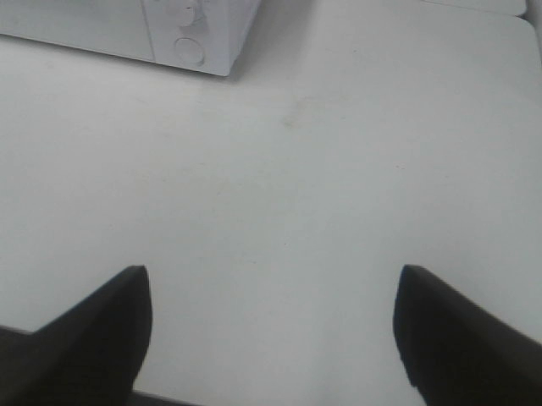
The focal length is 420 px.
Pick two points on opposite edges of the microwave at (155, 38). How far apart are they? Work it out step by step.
Real span ≈ 26.9 cm
Endpoints: (23, 38), (246, 38)
Span in pixels = 246 − 23 = 223 px
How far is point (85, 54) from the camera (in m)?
0.540
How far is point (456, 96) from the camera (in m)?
0.533
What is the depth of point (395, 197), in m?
0.442
